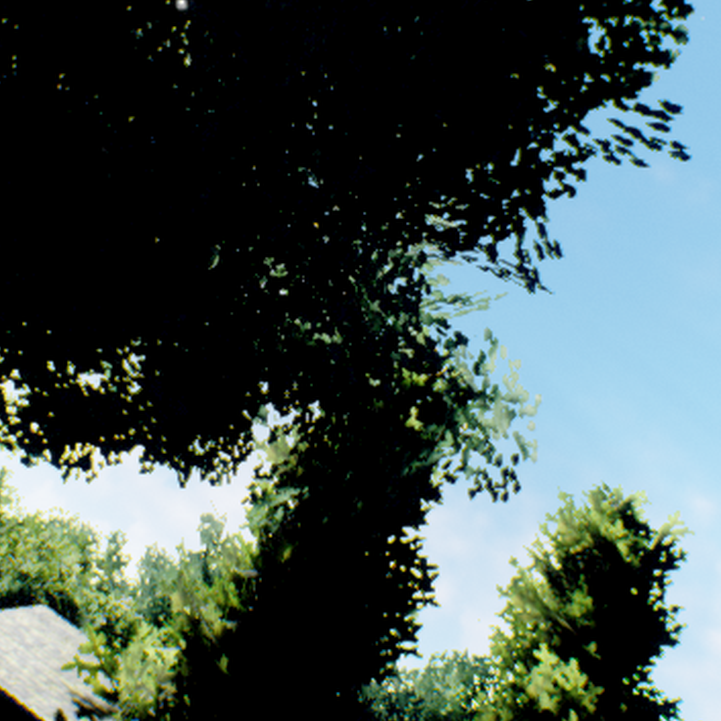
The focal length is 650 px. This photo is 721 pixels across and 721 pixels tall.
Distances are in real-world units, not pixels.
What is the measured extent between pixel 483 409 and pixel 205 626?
963 centimetres

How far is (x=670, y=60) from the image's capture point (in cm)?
1332

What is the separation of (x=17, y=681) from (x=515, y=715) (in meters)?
20.9

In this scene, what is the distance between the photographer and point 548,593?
32735mm

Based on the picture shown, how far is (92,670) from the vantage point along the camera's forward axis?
18.1 meters

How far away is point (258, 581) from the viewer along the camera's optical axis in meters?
20.3

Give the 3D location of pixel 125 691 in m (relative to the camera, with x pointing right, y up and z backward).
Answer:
(-5.95, -7.98, -17.16)

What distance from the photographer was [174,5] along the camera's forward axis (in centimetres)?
2208

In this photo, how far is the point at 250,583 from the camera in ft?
68.7

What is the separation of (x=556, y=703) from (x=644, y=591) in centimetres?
641

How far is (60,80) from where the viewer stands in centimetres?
1571

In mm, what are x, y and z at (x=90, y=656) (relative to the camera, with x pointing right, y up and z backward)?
(-8120, -8527, -20245)

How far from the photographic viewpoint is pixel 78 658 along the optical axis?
17915mm

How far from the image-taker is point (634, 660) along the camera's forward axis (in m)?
31.3

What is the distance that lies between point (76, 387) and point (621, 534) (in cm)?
2706

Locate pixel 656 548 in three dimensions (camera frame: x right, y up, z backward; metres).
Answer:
(13.52, -8.28, -33.75)

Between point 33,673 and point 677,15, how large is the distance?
68.2 feet
